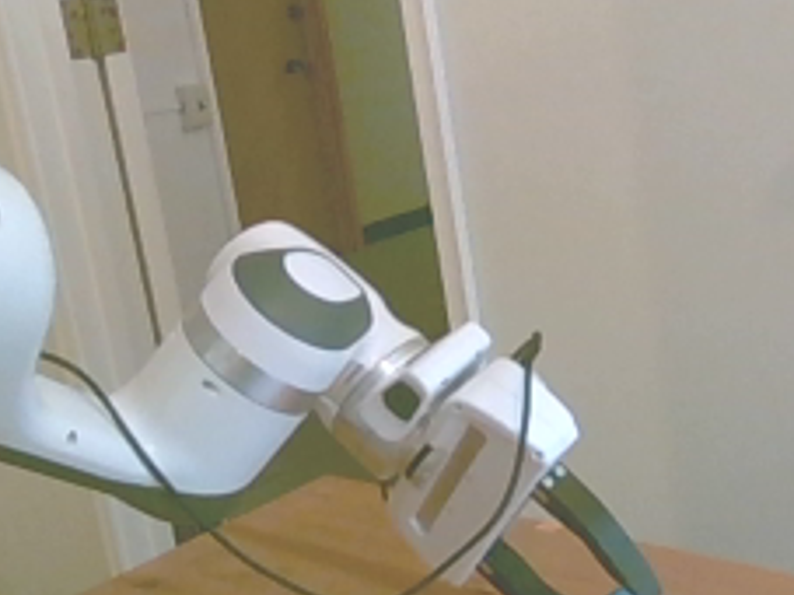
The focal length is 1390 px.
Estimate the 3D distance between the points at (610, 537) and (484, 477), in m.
0.09
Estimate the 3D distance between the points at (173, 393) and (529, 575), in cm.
26.7
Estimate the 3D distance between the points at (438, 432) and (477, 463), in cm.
3.1
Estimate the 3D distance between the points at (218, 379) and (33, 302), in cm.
16.8
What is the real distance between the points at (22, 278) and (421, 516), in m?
0.38
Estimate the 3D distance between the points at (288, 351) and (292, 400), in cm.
3.5
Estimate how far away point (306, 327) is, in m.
0.79
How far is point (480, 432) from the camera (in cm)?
84.0
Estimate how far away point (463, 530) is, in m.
0.91
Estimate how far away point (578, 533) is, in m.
0.84
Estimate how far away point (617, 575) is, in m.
0.84
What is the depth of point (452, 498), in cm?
89.5
